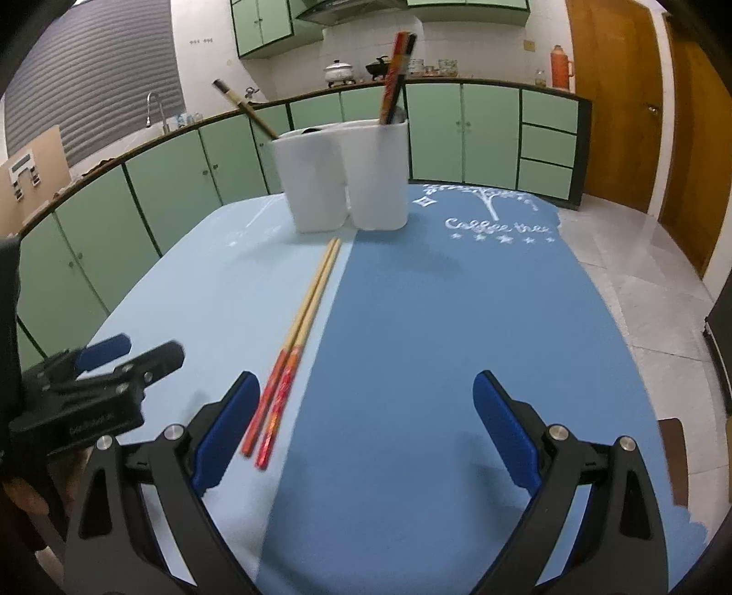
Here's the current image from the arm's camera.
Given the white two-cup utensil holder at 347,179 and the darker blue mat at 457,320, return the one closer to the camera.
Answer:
The darker blue mat.
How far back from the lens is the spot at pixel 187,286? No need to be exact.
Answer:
28 centimetres.
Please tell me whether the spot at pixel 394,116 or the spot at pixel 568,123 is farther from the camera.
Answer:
The spot at pixel 568,123.
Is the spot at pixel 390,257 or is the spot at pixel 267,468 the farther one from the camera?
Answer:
The spot at pixel 390,257.
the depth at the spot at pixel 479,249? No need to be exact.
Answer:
27 centimetres.
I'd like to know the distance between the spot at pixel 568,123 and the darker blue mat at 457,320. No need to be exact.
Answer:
179 centimetres.
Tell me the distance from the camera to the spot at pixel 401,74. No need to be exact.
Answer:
18 centimetres.
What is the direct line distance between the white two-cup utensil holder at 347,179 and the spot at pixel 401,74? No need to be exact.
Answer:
13 centimetres.
